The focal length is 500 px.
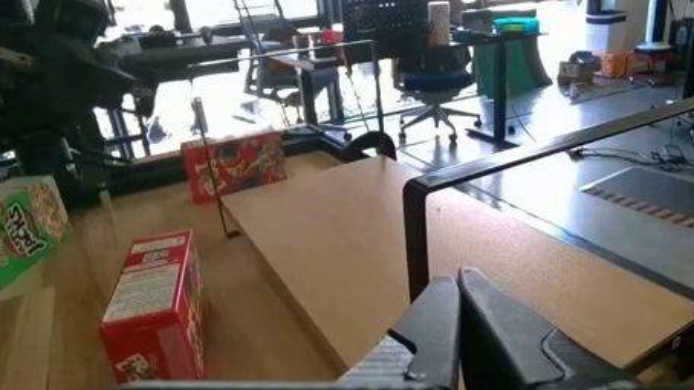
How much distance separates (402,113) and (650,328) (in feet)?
12.004

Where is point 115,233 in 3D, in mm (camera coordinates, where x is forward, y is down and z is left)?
(604, 44, 263)

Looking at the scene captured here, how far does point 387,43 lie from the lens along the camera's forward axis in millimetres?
2570

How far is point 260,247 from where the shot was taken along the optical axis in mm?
430

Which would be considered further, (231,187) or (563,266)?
(231,187)

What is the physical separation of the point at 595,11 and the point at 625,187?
11.094ft

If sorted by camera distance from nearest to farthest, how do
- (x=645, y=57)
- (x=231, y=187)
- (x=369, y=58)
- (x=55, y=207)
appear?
(x=55, y=207)
(x=231, y=187)
(x=369, y=58)
(x=645, y=57)

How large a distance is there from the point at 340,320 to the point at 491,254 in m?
0.129

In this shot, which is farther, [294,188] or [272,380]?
[294,188]

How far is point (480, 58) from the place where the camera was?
3672 mm

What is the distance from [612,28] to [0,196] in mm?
5674

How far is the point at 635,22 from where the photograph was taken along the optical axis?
486.0 centimetres

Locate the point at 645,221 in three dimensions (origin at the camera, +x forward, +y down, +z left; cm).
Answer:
(205.9, 11.6, -134.0)

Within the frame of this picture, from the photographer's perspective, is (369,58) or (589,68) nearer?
(369,58)

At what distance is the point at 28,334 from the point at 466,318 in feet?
1.491

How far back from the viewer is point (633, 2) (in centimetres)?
479.0

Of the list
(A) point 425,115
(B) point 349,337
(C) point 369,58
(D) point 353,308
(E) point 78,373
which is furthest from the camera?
(A) point 425,115

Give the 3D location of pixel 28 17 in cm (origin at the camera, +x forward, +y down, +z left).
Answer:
(56.6, -18.6, 33.2)

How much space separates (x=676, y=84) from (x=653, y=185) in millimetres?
2717

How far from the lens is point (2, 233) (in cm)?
51.4

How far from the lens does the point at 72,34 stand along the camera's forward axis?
21.59 inches

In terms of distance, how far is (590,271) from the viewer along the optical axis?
1.067 ft

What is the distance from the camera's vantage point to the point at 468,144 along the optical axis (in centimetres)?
356.2
